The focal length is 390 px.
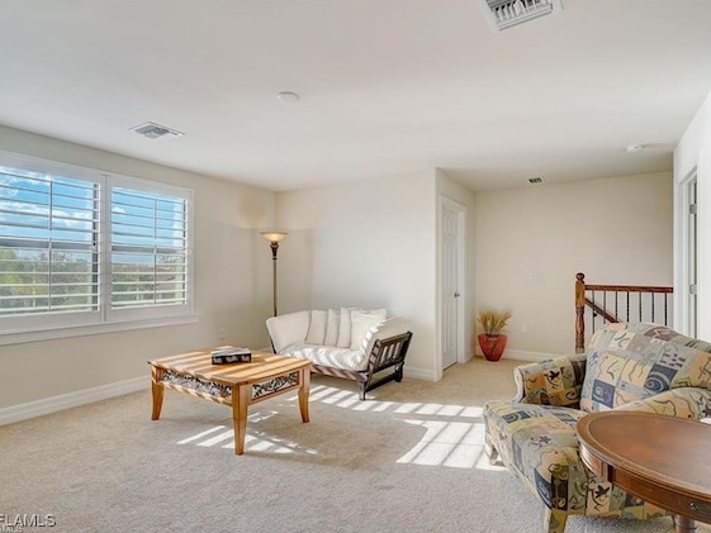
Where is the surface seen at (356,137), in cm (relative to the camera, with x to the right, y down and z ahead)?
(2, -111, 338)

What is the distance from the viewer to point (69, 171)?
364 centimetres

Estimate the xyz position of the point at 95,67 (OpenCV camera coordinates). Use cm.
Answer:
(-148, -114, 231)

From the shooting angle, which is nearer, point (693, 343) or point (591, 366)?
point (693, 343)

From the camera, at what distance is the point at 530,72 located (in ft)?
7.30

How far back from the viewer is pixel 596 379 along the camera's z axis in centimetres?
221

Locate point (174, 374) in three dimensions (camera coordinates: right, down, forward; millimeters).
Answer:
(-1389, 830, 3091)

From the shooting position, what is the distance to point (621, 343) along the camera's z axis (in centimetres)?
221

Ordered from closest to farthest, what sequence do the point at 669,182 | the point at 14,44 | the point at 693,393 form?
the point at 693,393 → the point at 14,44 → the point at 669,182

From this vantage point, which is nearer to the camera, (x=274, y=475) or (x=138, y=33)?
(x=138, y=33)

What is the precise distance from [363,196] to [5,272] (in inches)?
135

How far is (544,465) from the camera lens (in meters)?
1.63

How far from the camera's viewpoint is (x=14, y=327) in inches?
130

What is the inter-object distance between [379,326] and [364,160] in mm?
1713

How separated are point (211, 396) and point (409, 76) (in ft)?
8.16

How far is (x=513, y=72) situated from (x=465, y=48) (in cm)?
41

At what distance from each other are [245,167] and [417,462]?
3.46m

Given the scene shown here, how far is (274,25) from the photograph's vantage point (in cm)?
187

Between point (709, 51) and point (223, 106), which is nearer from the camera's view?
point (709, 51)

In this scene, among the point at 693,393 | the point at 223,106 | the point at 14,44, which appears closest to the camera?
the point at 693,393

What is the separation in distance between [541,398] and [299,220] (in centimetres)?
399

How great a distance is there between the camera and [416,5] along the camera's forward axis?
1693mm

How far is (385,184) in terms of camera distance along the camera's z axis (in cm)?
470
